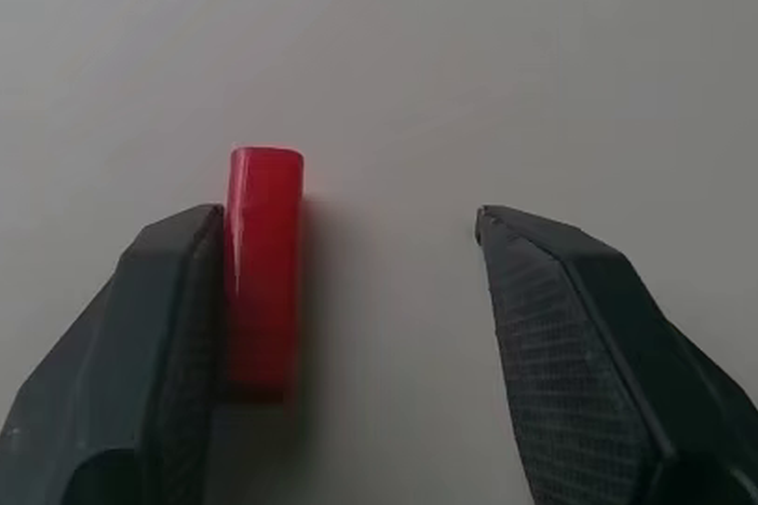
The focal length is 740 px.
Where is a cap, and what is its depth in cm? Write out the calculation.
Location: (261, 269)
Endpoints: (263, 148), (263, 401)
Size in pixels = 401 - 148 = 253 px
Actual size ≈ 3.4 cm
Depth = focal length * actual size / size in pixels = 740 * 3.4 / 253 = 9.9 cm
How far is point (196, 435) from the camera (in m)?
0.077
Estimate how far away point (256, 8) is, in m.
0.127
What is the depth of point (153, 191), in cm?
10.6
